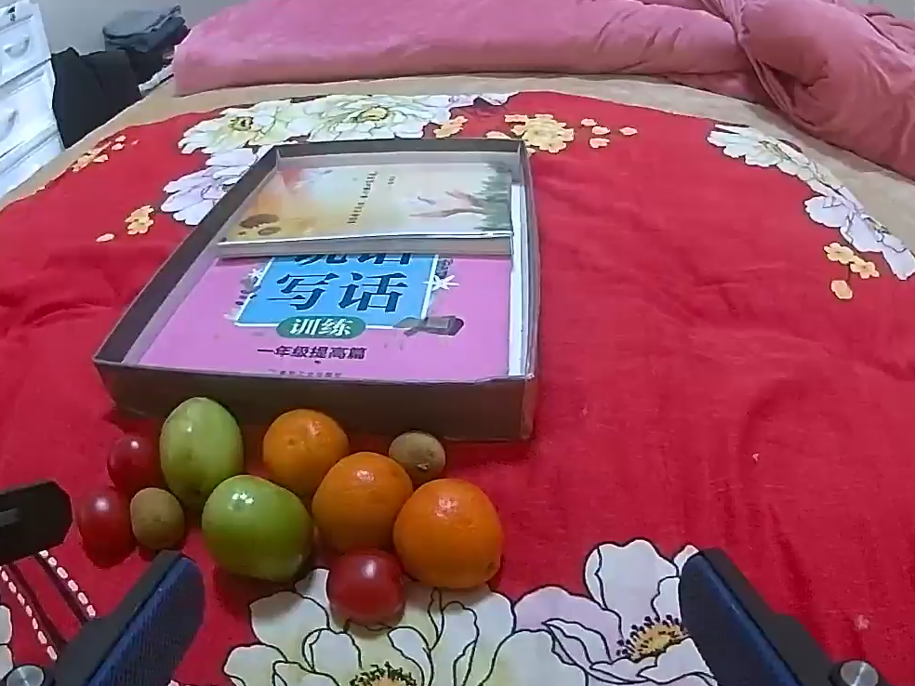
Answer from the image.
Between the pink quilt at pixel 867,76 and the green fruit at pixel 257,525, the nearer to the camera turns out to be the green fruit.
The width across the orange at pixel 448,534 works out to 39 millimetres.
